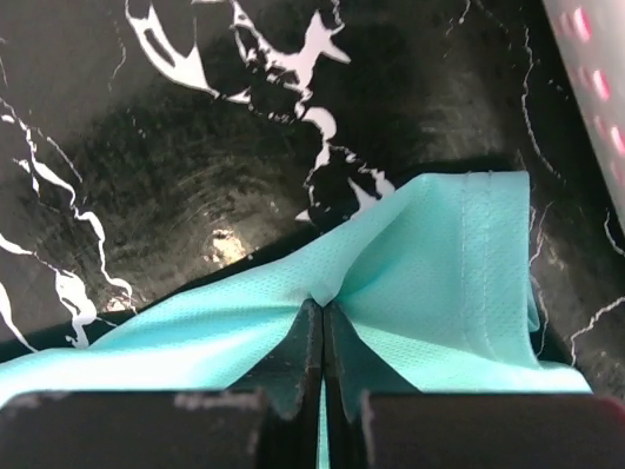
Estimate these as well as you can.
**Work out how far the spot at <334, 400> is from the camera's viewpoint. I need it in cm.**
7.1 cm or so.

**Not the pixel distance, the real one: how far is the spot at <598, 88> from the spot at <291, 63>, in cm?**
I get 7.8 cm.

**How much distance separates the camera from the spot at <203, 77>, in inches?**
Maybe 5.1 in.

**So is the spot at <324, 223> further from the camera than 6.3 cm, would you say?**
yes

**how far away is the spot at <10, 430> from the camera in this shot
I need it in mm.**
Looks like 33 mm.

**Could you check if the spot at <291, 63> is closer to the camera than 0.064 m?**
no

